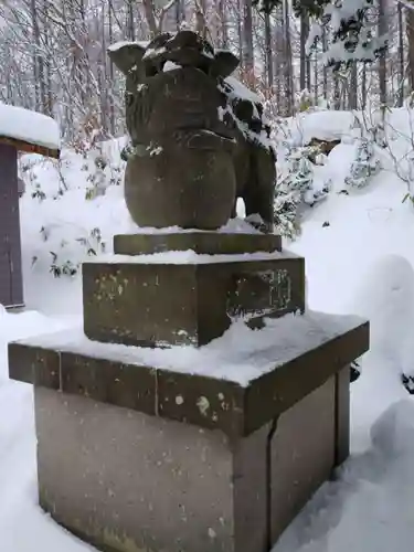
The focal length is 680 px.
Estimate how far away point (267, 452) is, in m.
2.363
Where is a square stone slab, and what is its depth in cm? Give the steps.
Location: (184, 384)
Edges: (12, 374), (367, 348)
Apparent span = sqrt((367 - 12)**2 + (374 - 348)**2) = 356 px
Physical span ~ 123.3 cm
Distance from the camera = focal length * physical span / apparent span = 680 * 123.3 / 356 = 235.5 cm
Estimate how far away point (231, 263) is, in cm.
246.3
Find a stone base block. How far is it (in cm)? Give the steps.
Location: (187, 297)
Edges: (85, 308), (304, 284)
Apparent span = sqrt((304 - 85)**2 + (308 - 284)**2) = 220 px
Physical span ~ 80.8 cm
Distance from the camera = focal length * physical span / apparent span = 680 * 80.8 / 220 = 249.7 cm
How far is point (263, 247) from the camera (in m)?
2.763
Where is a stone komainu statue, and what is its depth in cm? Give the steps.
Location: (192, 135)
Edges: (159, 35), (221, 225)
Apparent span = sqrt((221 - 159)**2 + (225 - 35)**2) = 200 px
Physical span ~ 75.3 cm
Distance from the camera = focal length * physical span / apparent span = 680 * 75.3 / 200 = 256.0 cm
